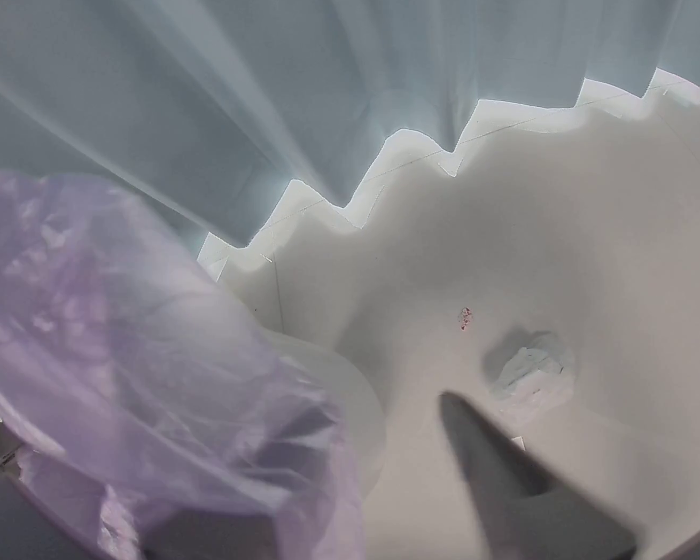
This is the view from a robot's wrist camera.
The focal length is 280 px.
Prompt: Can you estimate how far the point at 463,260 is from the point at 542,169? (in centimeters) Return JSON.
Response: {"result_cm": 18.9}

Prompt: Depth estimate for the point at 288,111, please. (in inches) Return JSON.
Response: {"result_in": 11.0}

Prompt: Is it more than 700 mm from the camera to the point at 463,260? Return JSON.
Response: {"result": false}

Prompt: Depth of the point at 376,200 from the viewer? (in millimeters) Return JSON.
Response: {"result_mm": 451}

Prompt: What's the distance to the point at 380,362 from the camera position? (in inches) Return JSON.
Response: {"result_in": 14.7}

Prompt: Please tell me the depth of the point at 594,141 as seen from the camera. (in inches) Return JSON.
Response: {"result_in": 12.0}

